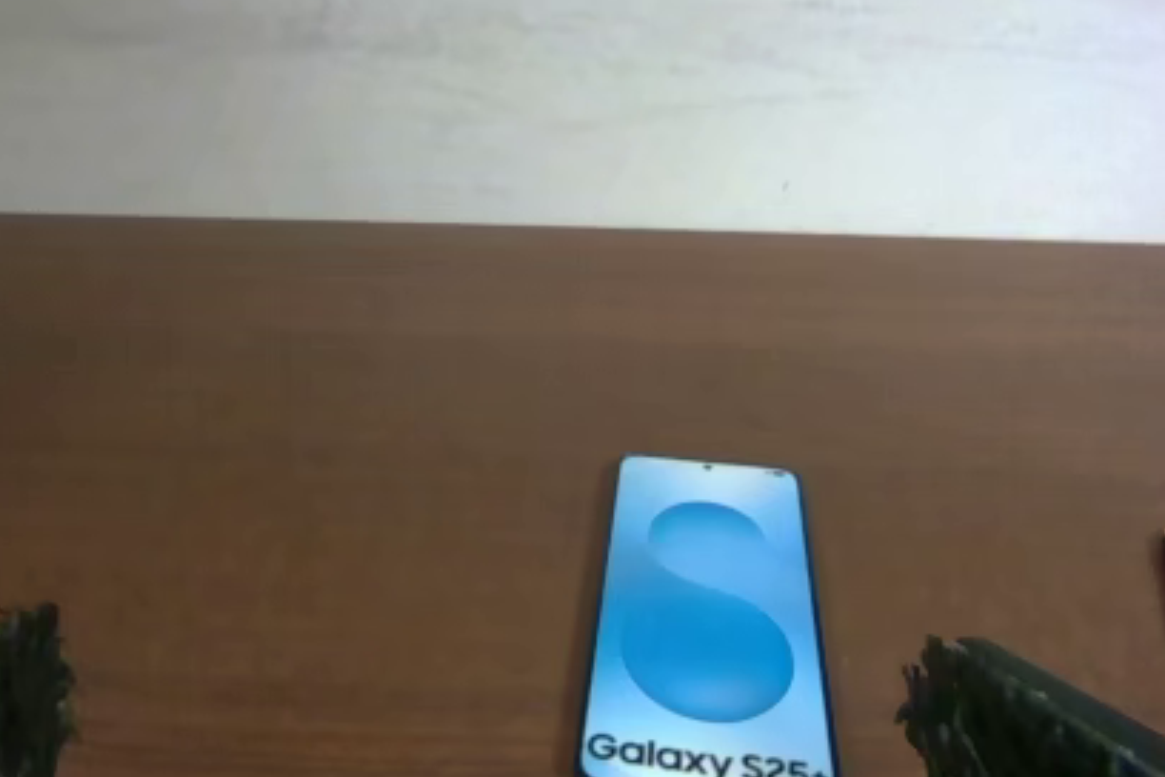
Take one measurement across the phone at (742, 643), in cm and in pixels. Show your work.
Actual size ≈ 7.5 cm
Edge pixels: (597, 624), (823, 654)
Size in pixels = √((823 − 597)² + (654 − 624)²) = 228 px
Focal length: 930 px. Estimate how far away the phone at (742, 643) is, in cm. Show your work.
Depth = focal length × actual size / size in pixels = 930 × 7.5 / 228 = 30.6 cm
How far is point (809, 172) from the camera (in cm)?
59.9
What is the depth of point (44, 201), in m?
0.650
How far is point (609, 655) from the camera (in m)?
0.306
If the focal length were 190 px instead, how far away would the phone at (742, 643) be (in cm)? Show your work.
Depth = focal length × actual size / size in pixels = 190 × 7.5 / 228 = 6.2 cm
